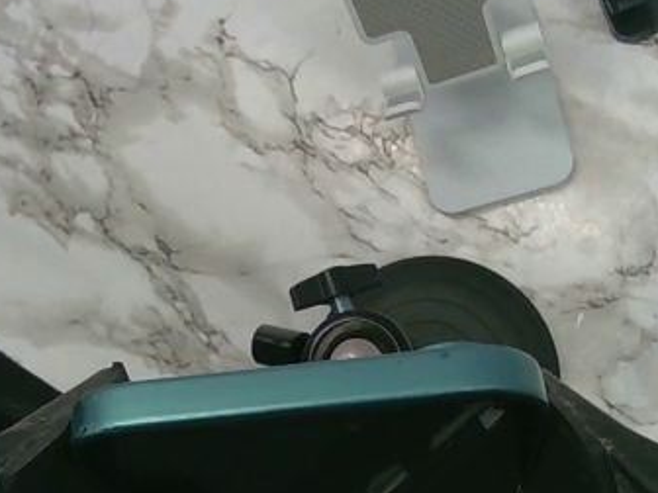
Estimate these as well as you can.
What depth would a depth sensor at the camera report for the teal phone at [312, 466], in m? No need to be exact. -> 0.13 metres
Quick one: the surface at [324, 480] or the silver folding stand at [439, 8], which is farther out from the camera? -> the silver folding stand at [439, 8]
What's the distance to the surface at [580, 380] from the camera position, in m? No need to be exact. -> 0.33 metres
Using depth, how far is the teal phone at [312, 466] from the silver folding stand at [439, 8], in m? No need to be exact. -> 0.21 metres
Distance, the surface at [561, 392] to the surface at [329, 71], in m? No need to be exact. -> 0.29 metres
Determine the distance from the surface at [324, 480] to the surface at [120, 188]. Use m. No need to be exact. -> 0.32 metres
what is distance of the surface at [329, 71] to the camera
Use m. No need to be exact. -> 0.39 metres
